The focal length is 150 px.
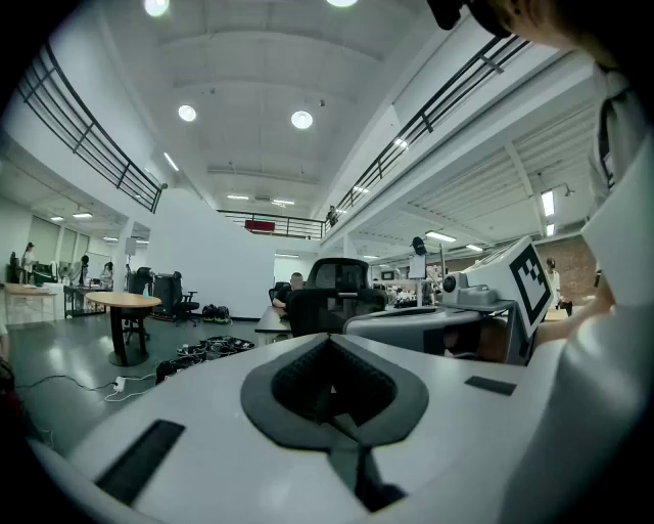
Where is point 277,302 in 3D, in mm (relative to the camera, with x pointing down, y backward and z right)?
(630, -2123, -713)

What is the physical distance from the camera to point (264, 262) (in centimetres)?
418.3

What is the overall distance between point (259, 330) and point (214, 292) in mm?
3452

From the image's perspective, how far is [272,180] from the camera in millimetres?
7058

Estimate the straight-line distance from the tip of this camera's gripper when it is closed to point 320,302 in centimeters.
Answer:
59.2

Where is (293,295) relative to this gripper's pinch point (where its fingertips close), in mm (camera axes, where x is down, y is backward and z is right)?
(108, -553, -154)

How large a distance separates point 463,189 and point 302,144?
5.388 metres

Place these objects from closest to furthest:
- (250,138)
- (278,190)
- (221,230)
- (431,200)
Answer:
(431,200)
(221,230)
(250,138)
(278,190)

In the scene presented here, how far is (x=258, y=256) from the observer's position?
413.5 cm

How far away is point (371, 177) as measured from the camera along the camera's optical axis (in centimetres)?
347.4

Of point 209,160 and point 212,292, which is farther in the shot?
point 209,160

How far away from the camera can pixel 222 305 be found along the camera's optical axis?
3459 millimetres

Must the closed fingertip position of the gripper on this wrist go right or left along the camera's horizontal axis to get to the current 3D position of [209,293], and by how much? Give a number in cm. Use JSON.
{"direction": "left", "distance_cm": 301.3}

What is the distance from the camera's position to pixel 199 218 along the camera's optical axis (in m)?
3.591

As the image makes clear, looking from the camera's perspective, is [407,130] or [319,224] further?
[319,224]

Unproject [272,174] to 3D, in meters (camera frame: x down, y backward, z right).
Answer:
(-4.067, -6.715, -2.642)

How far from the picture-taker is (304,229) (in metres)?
6.522

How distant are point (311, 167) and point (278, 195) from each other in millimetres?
3050

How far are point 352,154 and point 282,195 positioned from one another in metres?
5.287

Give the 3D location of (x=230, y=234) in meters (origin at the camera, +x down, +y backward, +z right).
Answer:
(-0.665, -3.902, -2.705)

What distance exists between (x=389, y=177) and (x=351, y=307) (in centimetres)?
231.3

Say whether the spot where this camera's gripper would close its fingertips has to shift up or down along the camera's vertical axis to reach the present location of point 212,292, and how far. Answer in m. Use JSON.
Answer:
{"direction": "down", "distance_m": 0.812}

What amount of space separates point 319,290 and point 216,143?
7361 mm

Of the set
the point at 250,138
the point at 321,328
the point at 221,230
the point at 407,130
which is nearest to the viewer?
the point at 321,328

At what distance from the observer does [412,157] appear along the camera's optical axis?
1.733 m

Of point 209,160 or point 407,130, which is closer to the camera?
point 407,130

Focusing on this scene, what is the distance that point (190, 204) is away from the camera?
353.4 cm
